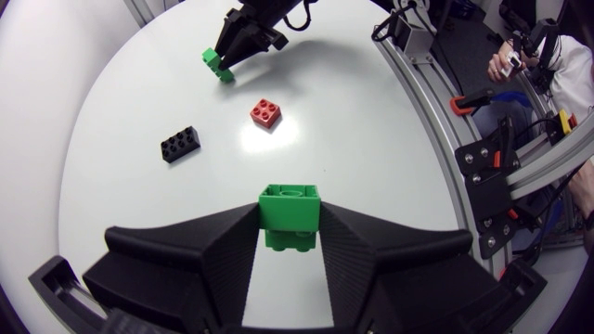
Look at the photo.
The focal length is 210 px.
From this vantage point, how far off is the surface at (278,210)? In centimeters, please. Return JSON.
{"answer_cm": 10.5}
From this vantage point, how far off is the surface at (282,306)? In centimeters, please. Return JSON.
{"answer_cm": 20.5}
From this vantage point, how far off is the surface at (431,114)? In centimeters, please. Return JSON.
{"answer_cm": 25.0}
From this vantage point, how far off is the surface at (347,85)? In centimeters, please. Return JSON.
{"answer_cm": 32.0}
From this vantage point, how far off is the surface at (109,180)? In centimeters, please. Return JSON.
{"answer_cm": 30.7}
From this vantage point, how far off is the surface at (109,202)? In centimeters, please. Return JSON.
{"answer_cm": 28.8}
